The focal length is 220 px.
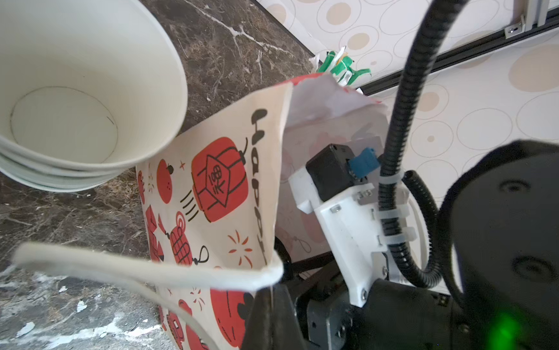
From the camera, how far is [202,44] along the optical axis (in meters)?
0.36

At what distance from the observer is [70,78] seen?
15.2cm

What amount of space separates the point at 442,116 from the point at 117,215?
809 millimetres

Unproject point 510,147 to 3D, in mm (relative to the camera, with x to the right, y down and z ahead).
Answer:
(91, -10, 89)

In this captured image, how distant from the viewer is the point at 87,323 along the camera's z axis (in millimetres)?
222

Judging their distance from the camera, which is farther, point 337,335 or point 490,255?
point 337,335

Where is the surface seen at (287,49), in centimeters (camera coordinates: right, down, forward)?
(1.9, -28.7, 53.0)

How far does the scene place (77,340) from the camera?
0.21 metres

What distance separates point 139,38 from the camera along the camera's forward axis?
12.2cm

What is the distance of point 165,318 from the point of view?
0.822 feet

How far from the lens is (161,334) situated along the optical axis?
0.894ft

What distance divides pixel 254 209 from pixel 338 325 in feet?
0.25

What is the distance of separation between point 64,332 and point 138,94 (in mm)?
241

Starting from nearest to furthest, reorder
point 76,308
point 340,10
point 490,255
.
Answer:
point 490,255
point 76,308
point 340,10

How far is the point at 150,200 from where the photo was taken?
221mm

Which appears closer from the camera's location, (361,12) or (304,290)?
(304,290)

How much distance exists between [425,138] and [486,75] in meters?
0.20

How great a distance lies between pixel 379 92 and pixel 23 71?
864 mm

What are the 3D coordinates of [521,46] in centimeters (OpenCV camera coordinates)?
(60.2, -30.1, 56.9)

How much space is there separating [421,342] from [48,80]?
0.904ft

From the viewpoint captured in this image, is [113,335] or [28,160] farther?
[113,335]

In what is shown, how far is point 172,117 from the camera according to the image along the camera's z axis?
123 millimetres

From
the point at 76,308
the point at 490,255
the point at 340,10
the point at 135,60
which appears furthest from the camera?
the point at 340,10
